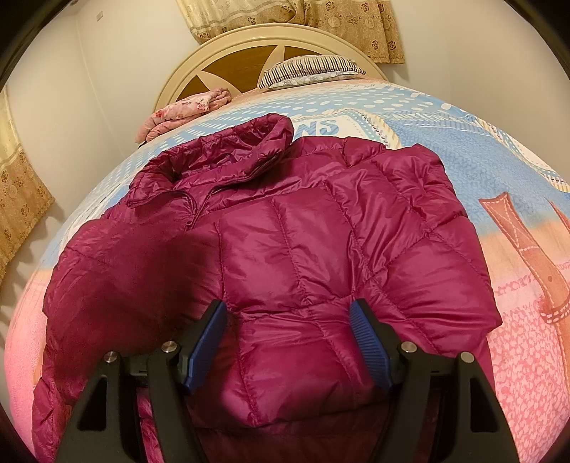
Between the surface at (388, 224) and the surface at (283, 394), the greater distance from the camera belongs to the surface at (388, 224).
The surface at (336, 141) has a depth from the camera of nine inches.
The distance from the surface at (409, 327) to the surface at (336, 141) is nine inches.
The surface at (243, 317) sits five inches from the camera.
